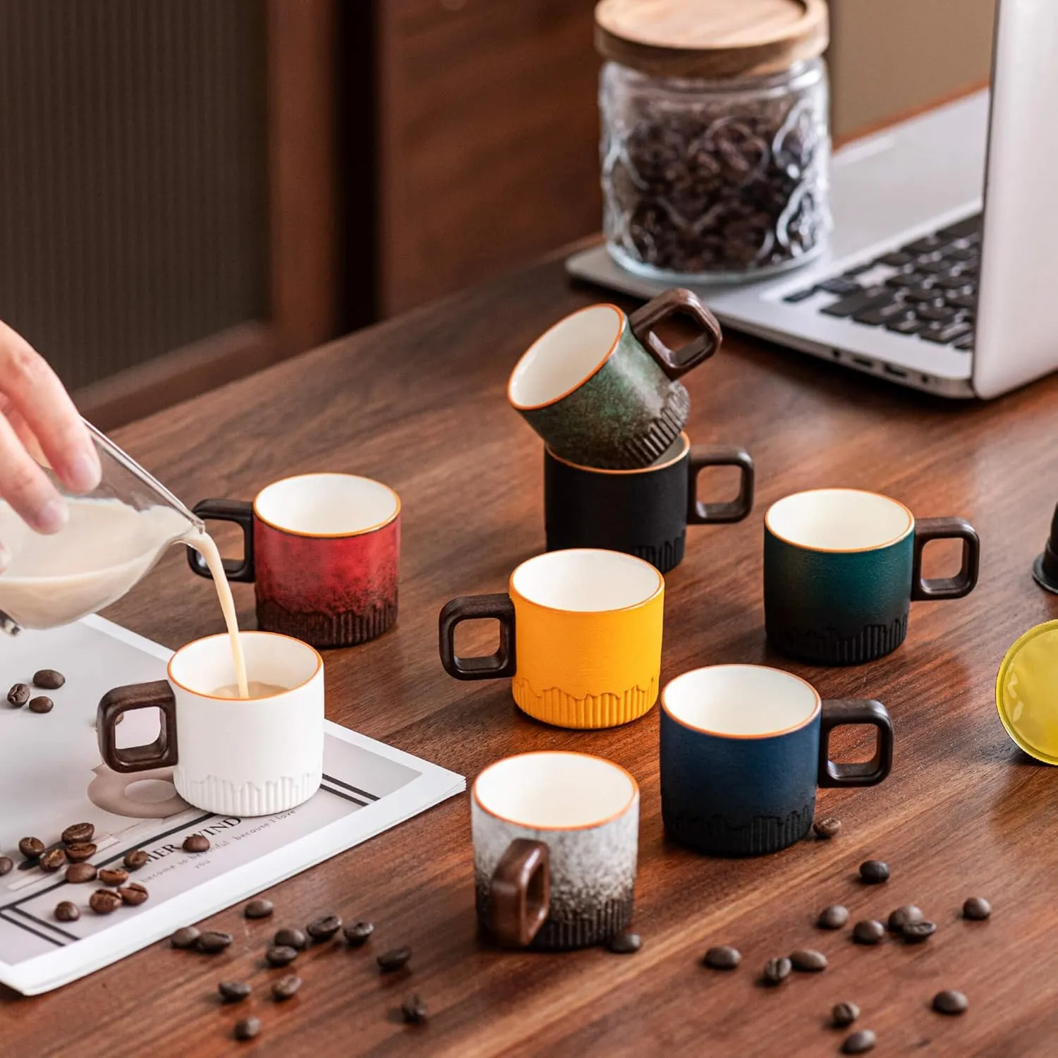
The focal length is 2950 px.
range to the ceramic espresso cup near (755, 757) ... 101 cm
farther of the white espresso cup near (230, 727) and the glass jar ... The glass jar
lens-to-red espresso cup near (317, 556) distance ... 115 cm
